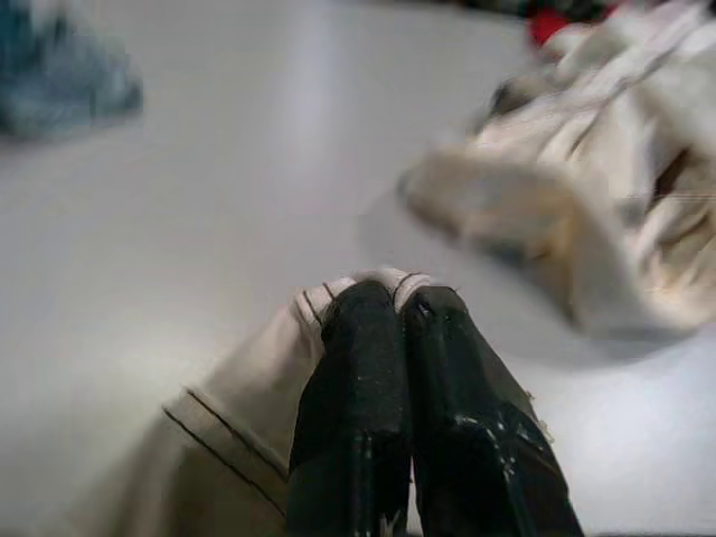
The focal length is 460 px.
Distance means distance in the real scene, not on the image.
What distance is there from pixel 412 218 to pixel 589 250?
8.4cm

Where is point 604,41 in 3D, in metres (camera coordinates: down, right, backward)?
(-0.229, 0.246, -0.449)

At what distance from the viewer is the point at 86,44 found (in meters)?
0.29

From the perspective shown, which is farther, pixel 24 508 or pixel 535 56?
pixel 535 56

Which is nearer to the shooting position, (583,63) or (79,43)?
(79,43)

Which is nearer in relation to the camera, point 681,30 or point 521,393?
point 521,393

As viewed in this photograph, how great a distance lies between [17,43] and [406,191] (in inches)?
9.05

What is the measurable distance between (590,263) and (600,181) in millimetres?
35

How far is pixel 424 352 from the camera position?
71mm

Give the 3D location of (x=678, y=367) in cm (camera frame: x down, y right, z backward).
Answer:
(4.0, 13.2, -18.5)

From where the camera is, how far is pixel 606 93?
0.29m

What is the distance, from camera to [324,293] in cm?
10.5

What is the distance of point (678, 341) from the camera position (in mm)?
197

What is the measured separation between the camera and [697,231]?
224 millimetres

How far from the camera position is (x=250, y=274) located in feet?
0.61

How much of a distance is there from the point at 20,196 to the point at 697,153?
1.126ft

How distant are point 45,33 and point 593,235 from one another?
0.32 meters

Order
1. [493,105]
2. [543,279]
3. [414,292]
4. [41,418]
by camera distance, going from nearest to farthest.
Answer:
1. [414,292]
2. [41,418]
3. [543,279]
4. [493,105]

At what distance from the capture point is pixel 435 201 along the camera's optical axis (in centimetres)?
24.7

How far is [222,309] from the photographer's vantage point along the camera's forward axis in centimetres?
16.4

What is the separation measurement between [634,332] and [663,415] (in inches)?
1.58

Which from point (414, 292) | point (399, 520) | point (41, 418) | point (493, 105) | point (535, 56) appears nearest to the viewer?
point (399, 520)

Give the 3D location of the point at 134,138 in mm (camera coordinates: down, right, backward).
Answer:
(-73, -124, -250)
